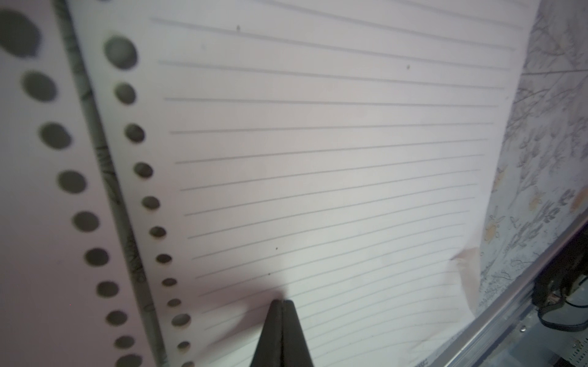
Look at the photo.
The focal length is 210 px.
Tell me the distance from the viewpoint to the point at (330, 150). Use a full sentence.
The point at (330, 150) sits 0.077 m from the camera.
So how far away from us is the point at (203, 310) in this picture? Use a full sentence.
Looking through the camera, the point at (203, 310) is about 0.080 m away.
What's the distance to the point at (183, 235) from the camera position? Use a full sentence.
Measured from the camera, the point at (183, 235) is 0.068 m away.
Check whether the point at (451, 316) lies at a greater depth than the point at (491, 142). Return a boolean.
true
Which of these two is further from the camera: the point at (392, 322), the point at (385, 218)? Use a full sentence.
Of the point at (392, 322) and the point at (385, 218), the one with the larger depth is the point at (392, 322).
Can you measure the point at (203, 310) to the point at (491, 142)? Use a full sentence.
Measured in 3D, the distance from the point at (203, 310) to the point at (491, 142) is 0.163 m.
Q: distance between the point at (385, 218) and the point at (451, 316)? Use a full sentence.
The distance separating the point at (385, 218) and the point at (451, 316) is roughly 0.137 m.
